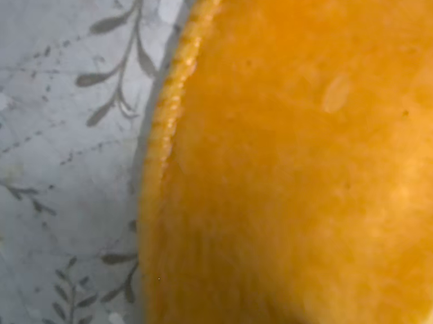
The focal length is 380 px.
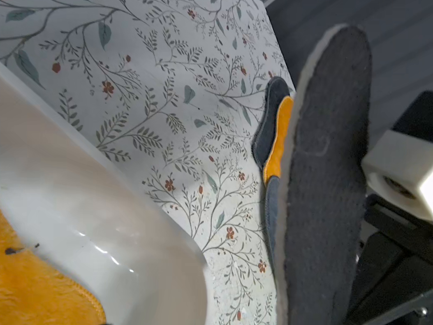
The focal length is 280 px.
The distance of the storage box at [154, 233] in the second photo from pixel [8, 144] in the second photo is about 11.3cm.
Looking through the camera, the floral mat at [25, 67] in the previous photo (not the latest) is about 7.8cm away.
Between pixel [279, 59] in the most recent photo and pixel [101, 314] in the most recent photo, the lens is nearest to pixel [101, 314] in the most recent photo.
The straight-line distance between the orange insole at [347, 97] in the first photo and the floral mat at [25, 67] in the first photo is 6.9cm.
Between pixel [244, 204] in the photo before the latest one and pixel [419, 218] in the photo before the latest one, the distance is 4.0cm.
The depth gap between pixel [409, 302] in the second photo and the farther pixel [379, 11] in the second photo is 44.8cm.
